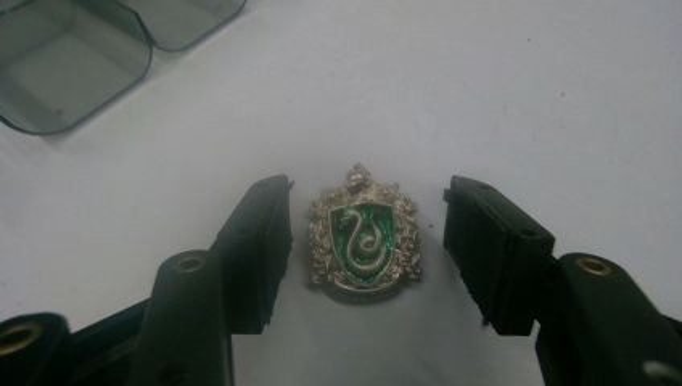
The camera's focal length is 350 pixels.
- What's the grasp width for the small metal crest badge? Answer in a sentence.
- A gripper closing on the small metal crest badge needs an opening of about 1.2 inches.
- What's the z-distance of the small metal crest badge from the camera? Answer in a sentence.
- The depth at the small metal crest badge is 3.6 inches.
